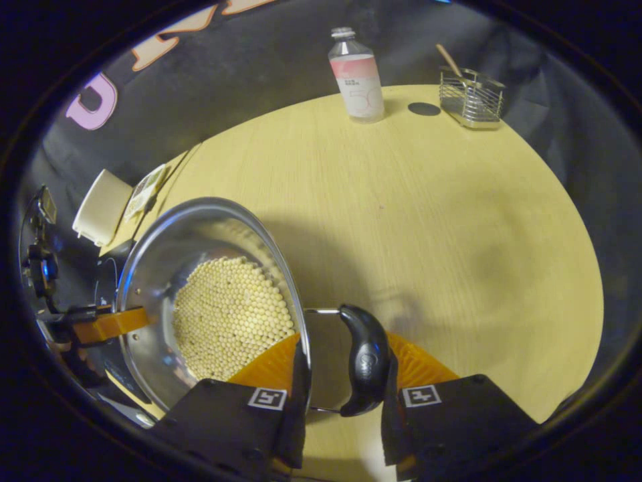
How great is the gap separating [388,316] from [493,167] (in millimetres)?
247

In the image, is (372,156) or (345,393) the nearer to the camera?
(345,393)

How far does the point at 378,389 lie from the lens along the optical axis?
3.22 inches

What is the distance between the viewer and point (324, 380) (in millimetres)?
151

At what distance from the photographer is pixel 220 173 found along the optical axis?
33.8cm

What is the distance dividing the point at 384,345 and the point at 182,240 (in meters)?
0.234

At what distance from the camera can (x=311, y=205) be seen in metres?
0.242

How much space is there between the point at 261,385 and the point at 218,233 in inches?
6.73

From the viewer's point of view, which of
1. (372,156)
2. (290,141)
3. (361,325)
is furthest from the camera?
(290,141)

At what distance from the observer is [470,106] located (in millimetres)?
191

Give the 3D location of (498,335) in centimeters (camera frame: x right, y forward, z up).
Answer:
(15.6, 12.3, -9.5)

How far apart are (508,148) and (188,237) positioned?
0.452 metres

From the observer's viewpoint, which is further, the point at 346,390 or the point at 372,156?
the point at 372,156

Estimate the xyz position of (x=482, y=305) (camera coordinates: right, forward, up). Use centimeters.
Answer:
(14.1, 14.2, -6.5)

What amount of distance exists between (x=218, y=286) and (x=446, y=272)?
0.779 feet

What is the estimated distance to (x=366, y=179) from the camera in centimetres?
23.7

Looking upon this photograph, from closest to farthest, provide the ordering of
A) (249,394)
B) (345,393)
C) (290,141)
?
(249,394)
(345,393)
(290,141)

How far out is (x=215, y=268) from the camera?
229mm

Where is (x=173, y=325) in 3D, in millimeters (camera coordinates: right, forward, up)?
(-206, 221, -127)

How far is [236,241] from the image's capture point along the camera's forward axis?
20.3cm

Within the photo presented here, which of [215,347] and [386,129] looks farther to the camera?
[386,129]

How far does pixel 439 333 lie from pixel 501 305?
0.068 meters

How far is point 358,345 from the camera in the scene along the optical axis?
0.323ft
